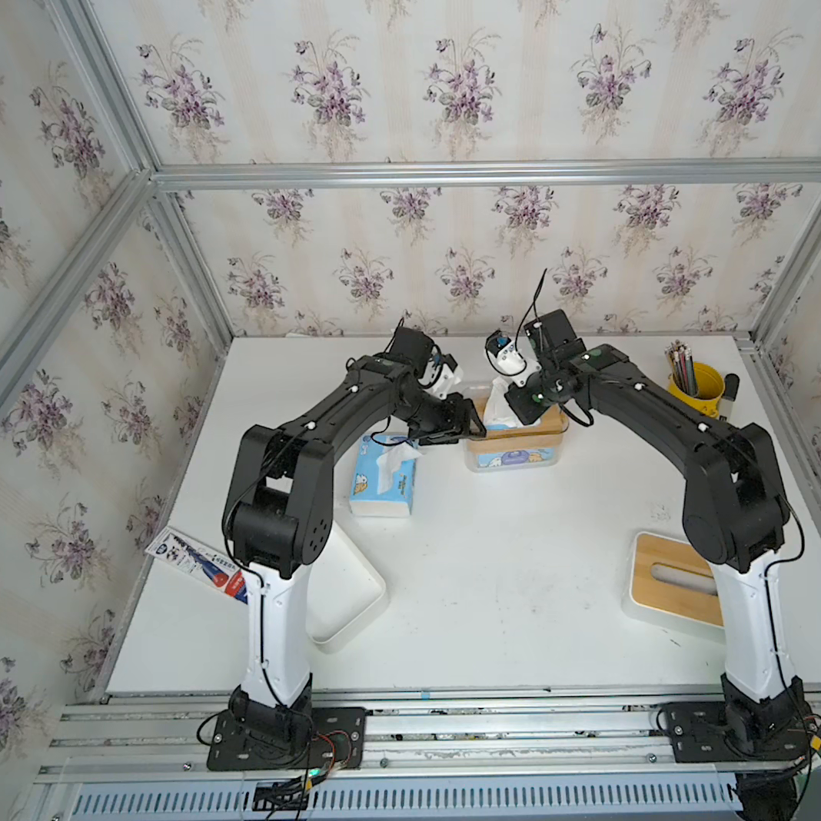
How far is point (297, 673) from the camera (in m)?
0.647
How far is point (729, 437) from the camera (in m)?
0.577
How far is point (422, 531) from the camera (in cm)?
94.4
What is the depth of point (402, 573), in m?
0.903
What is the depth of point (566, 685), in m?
0.796
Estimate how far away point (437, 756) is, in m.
0.734
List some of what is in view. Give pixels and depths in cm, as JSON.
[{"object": "pencils in cup", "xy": [679, 358], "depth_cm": 97.0}]
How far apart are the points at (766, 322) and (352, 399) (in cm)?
98.2
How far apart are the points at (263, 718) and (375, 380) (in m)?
0.410
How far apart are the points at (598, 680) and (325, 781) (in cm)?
38.1
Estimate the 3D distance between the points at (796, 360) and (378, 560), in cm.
95.0
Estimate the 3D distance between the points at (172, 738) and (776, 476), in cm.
83.1
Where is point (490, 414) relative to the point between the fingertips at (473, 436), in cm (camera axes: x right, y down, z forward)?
3.0, -3.5, 2.9
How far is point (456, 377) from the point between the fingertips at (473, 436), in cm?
10.7
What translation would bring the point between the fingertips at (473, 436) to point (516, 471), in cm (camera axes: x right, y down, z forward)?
7.8, 6.7, 4.5
